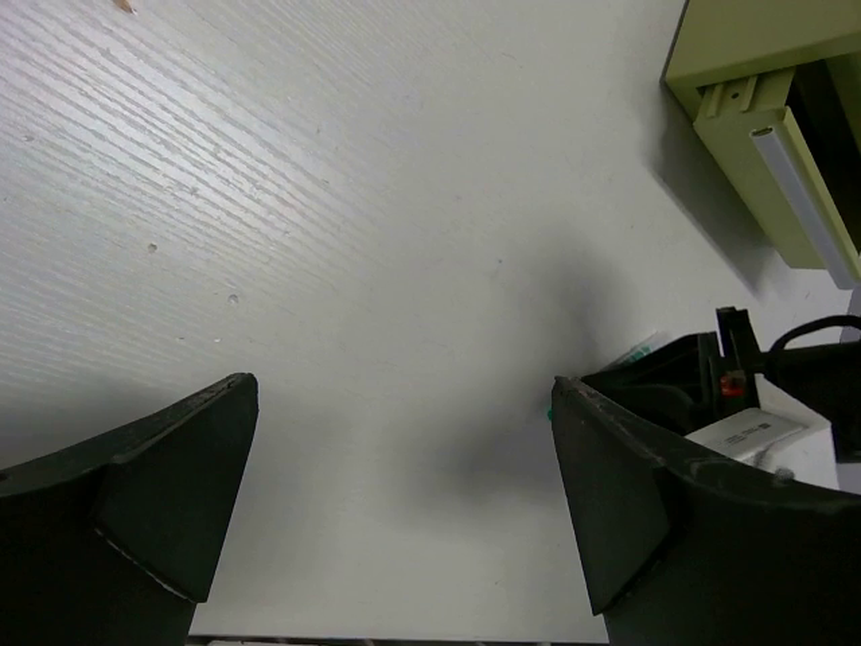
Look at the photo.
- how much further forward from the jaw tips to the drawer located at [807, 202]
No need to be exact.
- 22 centimetres.
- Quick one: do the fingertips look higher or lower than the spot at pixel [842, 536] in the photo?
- Higher.
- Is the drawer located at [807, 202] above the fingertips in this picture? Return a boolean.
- True.
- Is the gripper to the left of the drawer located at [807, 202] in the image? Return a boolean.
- True
